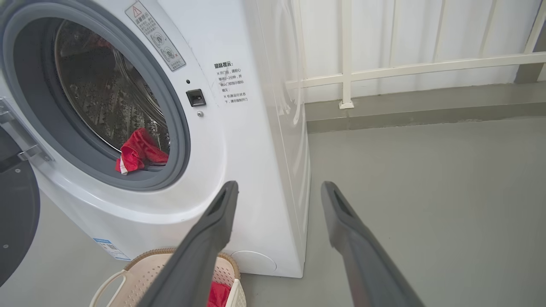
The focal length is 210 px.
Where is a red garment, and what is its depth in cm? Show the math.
Position in the image: (139, 148)
Endpoints: (121, 172), (155, 142)
Size in pixels = √((155 - 121)² + (172 - 142)²) = 45 px
True size ≈ 9.7 cm
Depth = focal length · true size / size in pixels = 210 · 9.7 / 45 = 45.3 cm
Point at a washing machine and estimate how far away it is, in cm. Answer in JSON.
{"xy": [175, 67], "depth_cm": 26.3}
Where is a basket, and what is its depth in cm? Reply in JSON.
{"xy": [141, 271], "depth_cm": 50.6}
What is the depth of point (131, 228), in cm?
50.6
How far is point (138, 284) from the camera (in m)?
0.501
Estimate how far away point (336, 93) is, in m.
1.217
